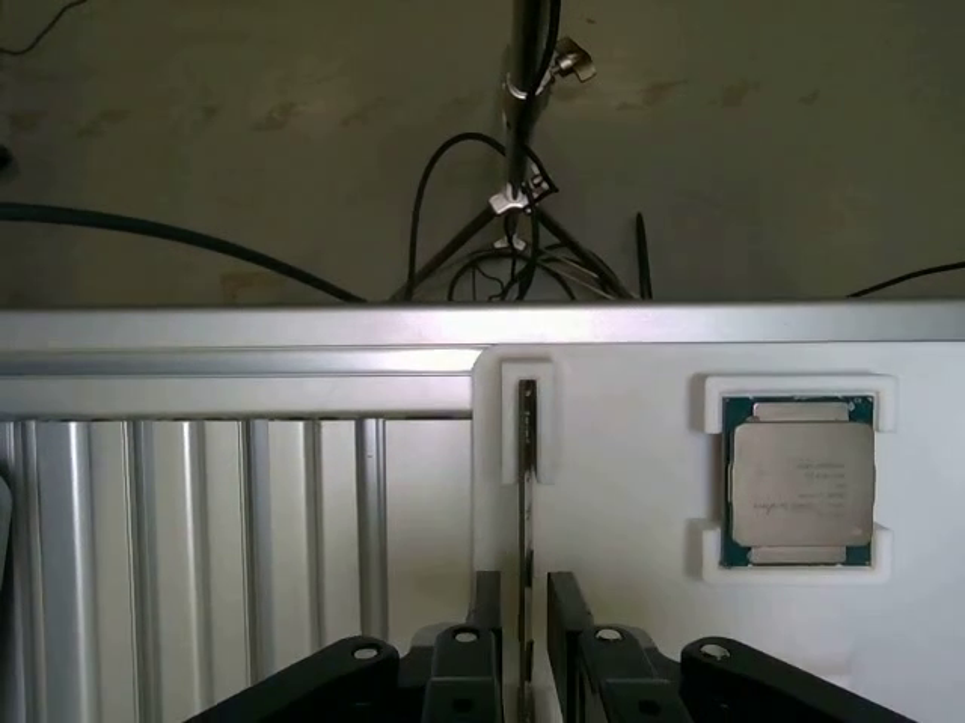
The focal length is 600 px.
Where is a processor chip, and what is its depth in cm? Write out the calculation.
Position in the image: (799, 455)
Endpoints: (798, 398), (798, 564)
Apparent size = 564 − 398 = 166 px
True size ≈ 5.1 cm
Depth = focal length × true size / apparent size = 600 × 5.1 / 166 = 18.4 cm
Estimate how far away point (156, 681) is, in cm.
20.4
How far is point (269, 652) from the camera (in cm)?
20.3
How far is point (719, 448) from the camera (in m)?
0.189
